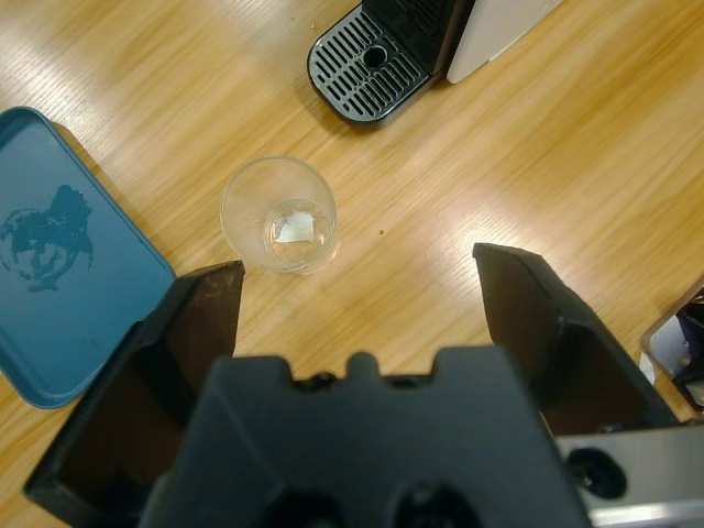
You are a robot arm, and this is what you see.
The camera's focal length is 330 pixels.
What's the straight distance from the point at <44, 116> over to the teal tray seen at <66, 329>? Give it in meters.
It comes to 0.186 m.
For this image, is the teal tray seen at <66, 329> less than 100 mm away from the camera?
Nope.
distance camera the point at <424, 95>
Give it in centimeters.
Estimated at 28.2 cm.
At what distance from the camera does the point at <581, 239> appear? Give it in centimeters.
Somewhere near 27.8 cm.
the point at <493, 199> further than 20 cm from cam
Yep.
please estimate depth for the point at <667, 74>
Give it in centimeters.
About 28.1 cm.
